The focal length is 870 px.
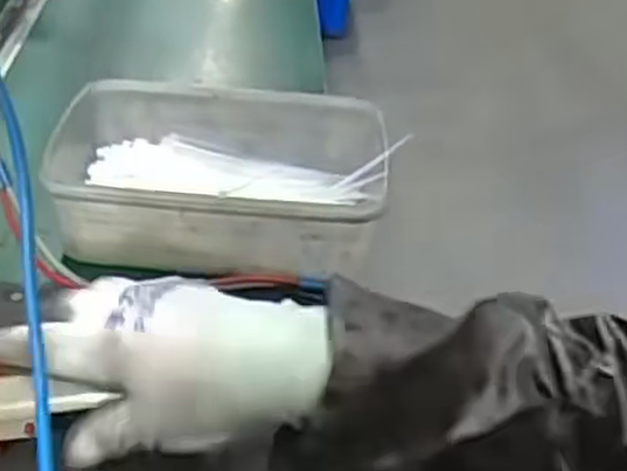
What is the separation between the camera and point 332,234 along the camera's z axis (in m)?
0.545

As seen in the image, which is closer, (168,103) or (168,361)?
(168,361)

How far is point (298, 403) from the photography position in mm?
361

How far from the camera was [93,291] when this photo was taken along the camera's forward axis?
16.25 inches

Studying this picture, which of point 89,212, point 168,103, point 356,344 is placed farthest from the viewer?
point 168,103

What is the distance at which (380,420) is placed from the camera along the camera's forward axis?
35.4 cm

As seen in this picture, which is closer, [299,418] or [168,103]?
[299,418]

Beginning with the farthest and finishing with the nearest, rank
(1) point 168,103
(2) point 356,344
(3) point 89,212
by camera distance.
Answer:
(1) point 168,103 → (3) point 89,212 → (2) point 356,344

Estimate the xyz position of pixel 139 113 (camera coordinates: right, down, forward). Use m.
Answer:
(-0.133, -0.092, 0.659)

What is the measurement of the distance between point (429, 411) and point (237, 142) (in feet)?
1.169

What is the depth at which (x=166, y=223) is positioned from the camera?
0.546 metres

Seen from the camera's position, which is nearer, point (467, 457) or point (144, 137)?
point (467, 457)

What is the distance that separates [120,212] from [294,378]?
0.750ft

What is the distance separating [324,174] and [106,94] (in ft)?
0.576

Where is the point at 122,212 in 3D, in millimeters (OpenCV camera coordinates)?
(-121, -15, 543)

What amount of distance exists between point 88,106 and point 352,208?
0.238 meters

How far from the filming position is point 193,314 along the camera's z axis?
14.95 inches

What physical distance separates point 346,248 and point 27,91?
424 millimetres

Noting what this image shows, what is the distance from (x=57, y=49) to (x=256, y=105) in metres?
0.320

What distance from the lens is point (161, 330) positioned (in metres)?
0.370

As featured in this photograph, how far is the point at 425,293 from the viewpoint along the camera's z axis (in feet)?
7.800

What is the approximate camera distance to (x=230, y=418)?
36.6 cm

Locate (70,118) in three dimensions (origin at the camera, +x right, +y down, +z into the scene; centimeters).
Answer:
(-18.5, -8.9, 65.6)
